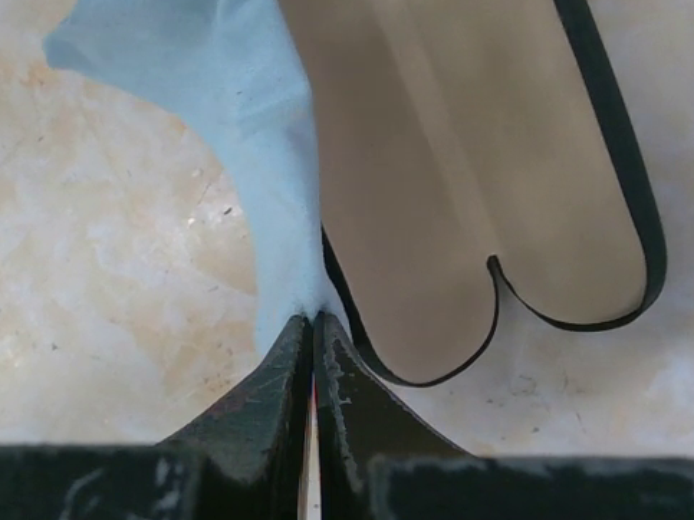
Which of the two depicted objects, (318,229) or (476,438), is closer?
(318,229)

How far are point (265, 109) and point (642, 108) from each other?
0.127 metres

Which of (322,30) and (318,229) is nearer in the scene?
(318,229)

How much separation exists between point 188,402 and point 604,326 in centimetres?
15.0

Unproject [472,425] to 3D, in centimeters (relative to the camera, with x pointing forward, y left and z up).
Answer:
(22.1, -4.4, -5.8)

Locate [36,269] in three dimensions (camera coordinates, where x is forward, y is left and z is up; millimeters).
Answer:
(241, 123, -4)

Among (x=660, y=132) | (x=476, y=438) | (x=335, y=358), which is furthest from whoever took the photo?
(x=476, y=438)

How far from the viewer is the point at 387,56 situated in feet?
0.682

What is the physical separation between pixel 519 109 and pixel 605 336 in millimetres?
81

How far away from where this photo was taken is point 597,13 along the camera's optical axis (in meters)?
0.199

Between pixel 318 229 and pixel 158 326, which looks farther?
pixel 158 326

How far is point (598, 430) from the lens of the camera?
21.5cm

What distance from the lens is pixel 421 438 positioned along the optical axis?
8.0cm

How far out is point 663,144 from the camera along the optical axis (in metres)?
0.201

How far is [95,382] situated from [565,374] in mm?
176

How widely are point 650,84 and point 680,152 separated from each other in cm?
2.4

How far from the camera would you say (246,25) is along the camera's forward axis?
145mm

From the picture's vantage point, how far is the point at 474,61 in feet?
0.671

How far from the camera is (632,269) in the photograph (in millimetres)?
165

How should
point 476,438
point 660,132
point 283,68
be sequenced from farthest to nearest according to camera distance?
point 476,438, point 660,132, point 283,68

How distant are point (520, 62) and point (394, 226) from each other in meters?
0.066

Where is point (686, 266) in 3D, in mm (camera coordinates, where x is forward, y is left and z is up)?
(204, -110, -2)

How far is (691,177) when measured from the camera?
0.659 feet
